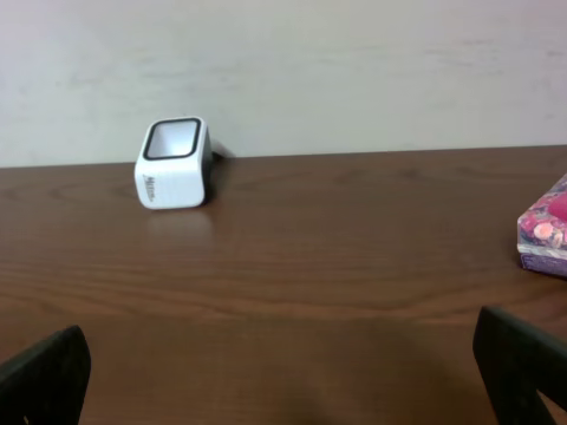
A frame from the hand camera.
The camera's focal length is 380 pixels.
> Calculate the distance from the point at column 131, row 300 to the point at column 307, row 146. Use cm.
36.3 centimeters.
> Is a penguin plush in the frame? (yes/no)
No.
